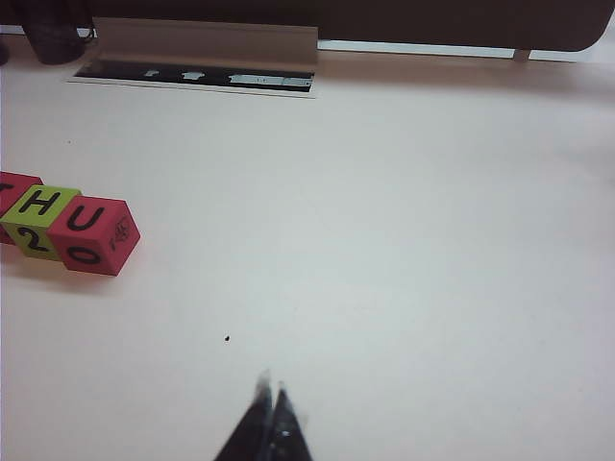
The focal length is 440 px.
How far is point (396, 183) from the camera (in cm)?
49.8
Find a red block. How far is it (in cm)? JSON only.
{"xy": [13, 184], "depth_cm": 42.5}
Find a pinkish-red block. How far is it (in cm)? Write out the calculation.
Pixel: (94, 235)
Edge pixels: (88, 272), (98, 198)
Apparent size = √((98 − 88)² + (272 − 198)²) = 75 px
Real size ≈ 7.0 cm
Distance = focal length × real size / apparent size = 440 × 7.0 / 75 = 41.1 cm
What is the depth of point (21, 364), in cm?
34.7
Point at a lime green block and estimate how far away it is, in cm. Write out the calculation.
Pixel: (26, 221)
Edge pixels: (25, 255), (46, 185)
Apparent size = √((46 − 25)² + (255 − 185)²) = 73 px
Real size ≈ 7.0 cm
Distance = focal length × real size / apparent size = 440 × 7.0 / 73 = 42.2 cm
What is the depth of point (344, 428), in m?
0.31
